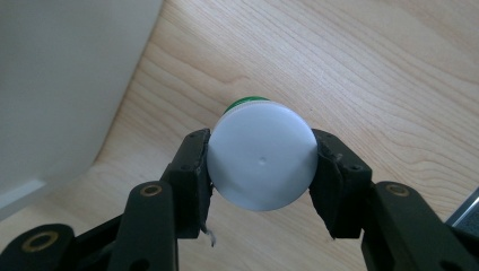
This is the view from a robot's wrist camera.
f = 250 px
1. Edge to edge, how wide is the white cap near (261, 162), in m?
That'd be about 0.039 meters.
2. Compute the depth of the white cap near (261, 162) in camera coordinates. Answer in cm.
Close to 8.6 centimeters.
